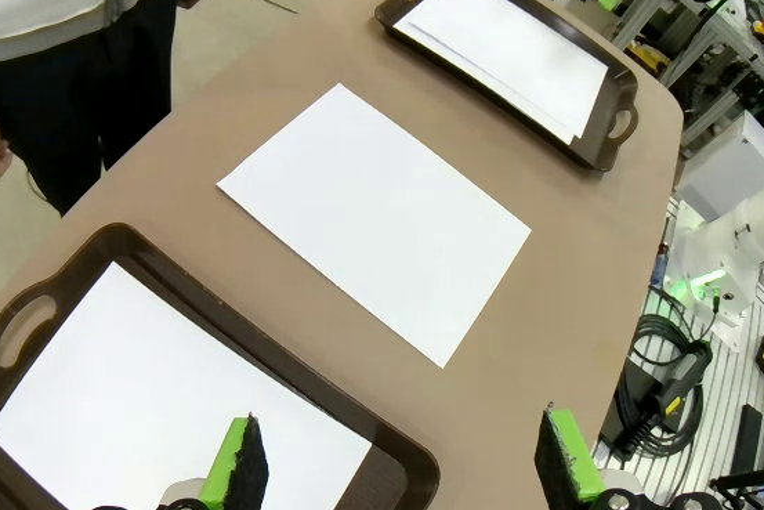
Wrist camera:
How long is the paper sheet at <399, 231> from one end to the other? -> around 29.3 cm
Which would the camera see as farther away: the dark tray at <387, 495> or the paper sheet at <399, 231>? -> the paper sheet
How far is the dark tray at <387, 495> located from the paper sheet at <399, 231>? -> around 26.8 cm
